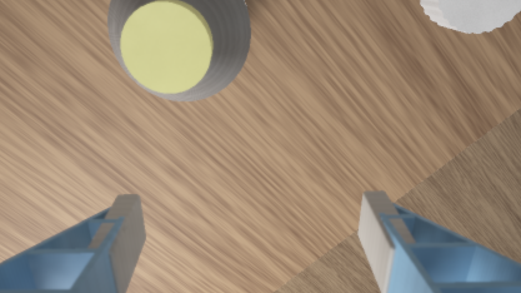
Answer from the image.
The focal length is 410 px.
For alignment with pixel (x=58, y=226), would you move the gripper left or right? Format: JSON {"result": "left"}
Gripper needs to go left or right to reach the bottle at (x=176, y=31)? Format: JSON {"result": "left"}
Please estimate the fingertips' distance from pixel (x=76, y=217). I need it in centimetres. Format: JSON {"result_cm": 24.1}
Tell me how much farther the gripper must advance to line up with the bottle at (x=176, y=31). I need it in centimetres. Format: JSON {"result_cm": 4.2}
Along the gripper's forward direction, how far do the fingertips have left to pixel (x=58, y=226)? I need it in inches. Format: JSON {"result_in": 6.6}
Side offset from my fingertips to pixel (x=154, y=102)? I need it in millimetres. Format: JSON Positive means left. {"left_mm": 65}
